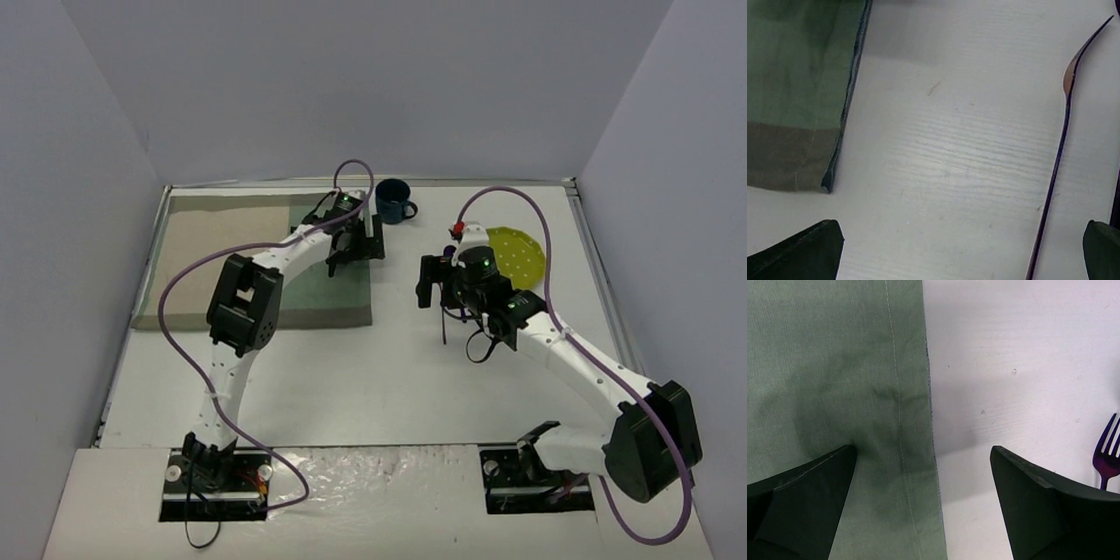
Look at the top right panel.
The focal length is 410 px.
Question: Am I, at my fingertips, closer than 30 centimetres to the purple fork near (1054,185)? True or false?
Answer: true

